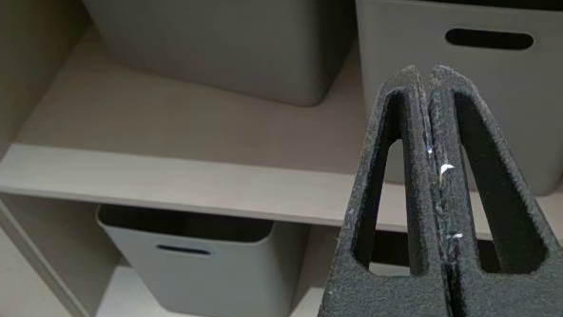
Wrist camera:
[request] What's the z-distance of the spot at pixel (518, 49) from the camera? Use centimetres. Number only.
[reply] 56.0
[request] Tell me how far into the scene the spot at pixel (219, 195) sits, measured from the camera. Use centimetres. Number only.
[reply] 80.2
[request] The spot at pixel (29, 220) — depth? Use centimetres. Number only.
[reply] 94.2
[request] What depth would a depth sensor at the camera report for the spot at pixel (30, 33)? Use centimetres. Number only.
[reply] 89.1
